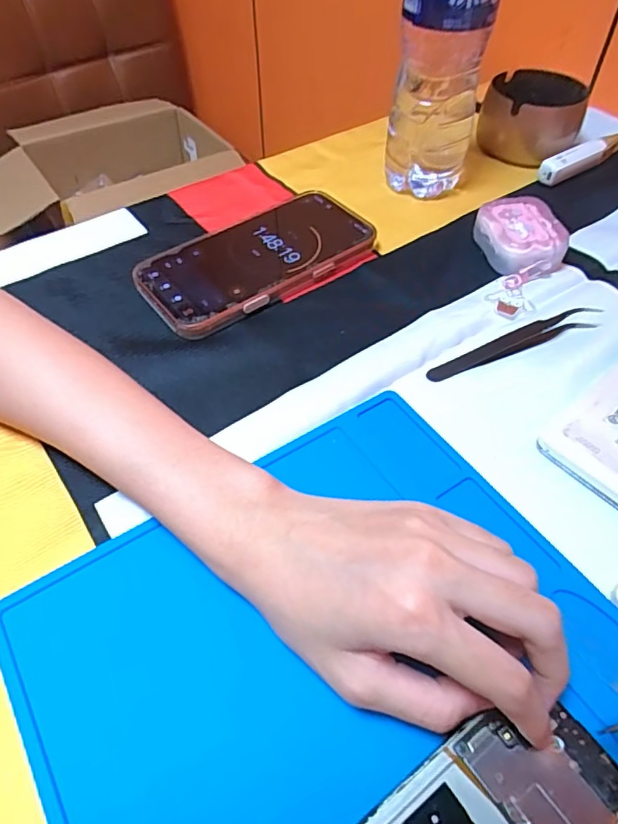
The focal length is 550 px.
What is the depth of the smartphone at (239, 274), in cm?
38.9
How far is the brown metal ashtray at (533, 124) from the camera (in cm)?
48.7
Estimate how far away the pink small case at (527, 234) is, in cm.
39.2
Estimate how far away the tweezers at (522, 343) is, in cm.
33.7
